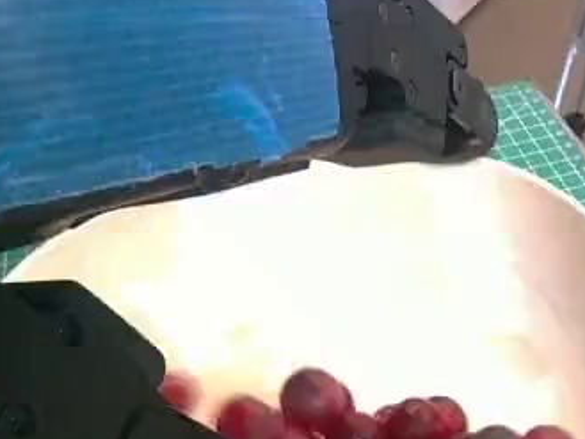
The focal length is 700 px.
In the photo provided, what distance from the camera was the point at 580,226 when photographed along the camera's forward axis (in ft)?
0.876

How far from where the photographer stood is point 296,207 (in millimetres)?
307

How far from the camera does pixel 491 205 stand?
296mm

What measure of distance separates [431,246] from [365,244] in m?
0.029

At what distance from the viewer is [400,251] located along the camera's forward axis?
310 millimetres

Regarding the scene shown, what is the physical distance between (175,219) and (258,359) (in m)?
0.068

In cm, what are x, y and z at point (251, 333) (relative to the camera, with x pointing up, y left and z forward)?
(-5.0, 1.7, 30.2)

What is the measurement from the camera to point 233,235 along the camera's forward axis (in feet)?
1.000

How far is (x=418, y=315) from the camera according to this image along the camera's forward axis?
30.1 centimetres

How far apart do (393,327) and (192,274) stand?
89 mm

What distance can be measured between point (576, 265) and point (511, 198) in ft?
0.133

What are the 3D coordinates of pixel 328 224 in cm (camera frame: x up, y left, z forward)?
(-0.3, -1.6, 31.0)

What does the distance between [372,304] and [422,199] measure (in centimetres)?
5.1

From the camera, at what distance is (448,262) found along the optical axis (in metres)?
0.304

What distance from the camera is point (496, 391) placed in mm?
268

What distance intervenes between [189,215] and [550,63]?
5.237 ft

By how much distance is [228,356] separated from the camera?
11.61 inches

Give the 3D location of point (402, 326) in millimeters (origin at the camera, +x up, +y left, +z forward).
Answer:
(-47, -48, 299)
